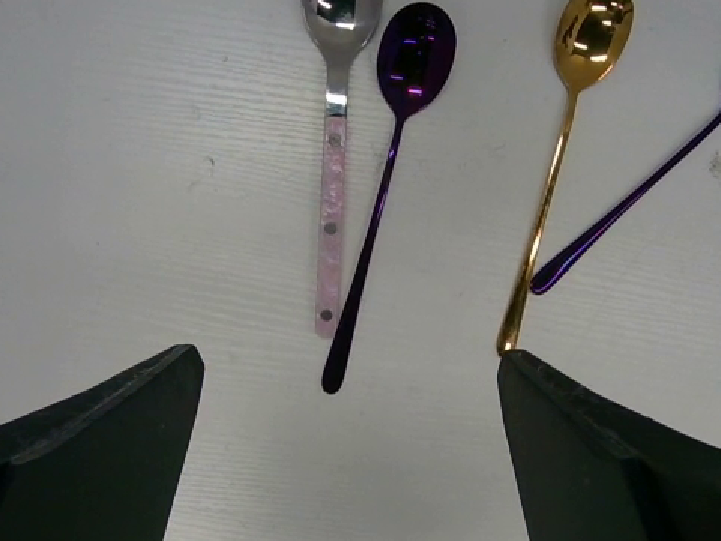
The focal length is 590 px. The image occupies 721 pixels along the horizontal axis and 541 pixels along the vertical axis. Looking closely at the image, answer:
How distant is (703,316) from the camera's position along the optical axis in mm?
336

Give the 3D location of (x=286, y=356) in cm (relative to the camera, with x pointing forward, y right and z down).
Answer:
(31.8, -4.0, 4.7)

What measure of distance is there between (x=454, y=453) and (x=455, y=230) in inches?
4.91

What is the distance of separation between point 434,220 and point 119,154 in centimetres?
17.0

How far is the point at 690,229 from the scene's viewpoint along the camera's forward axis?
0.334 meters

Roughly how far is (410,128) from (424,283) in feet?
0.276

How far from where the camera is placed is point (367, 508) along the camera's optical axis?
324 mm

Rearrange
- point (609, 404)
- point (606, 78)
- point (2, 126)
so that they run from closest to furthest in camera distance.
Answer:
1. point (609, 404)
2. point (2, 126)
3. point (606, 78)

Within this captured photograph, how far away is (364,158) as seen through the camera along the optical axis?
0.318 m

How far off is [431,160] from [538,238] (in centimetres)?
7.4

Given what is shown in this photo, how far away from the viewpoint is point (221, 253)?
31.4 centimetres

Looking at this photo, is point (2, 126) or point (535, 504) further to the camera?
point (2, 126)

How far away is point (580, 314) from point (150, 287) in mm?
237

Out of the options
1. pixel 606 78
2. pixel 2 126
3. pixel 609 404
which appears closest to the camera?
pixel 609 404

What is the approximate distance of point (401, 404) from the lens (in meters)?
0.324

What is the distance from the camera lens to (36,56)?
0.999 feet

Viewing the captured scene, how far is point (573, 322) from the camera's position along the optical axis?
0.330 meters

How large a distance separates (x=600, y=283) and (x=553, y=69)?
0.399ft

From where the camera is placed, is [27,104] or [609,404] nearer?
[609,404]

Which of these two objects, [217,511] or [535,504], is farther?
[217,511]

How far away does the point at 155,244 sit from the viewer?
31.1cm

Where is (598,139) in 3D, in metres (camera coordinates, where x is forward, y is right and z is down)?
(0.328, 0.133, -0.073)

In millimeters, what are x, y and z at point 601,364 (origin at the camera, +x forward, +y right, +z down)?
(332, 138, 54)
